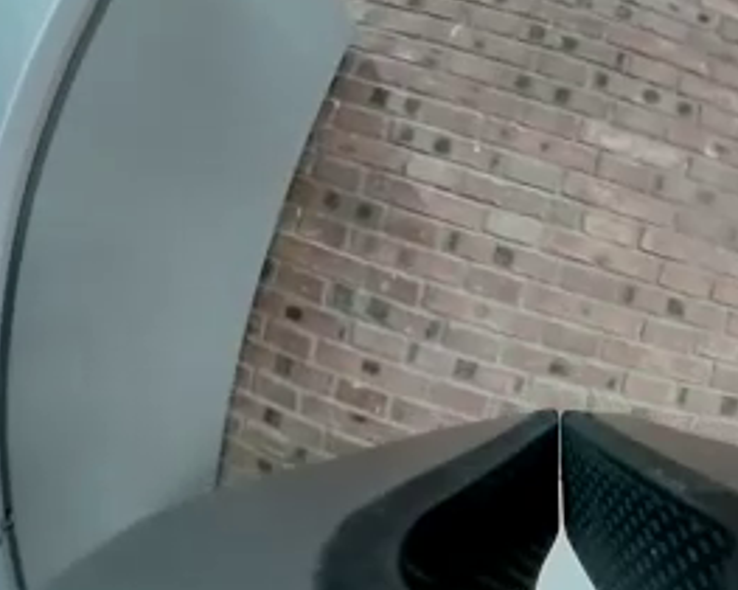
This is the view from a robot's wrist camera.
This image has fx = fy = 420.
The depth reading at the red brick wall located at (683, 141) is 62 cm.
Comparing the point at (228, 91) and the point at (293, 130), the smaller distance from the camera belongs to the point at (228, 91).
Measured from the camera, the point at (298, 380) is 92 cm away.
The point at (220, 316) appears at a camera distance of 78 cm.
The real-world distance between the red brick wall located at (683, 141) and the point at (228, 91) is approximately 80 cm.
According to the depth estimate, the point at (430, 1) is 77 cm from the camera.
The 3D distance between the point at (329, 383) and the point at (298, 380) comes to 7 cm.
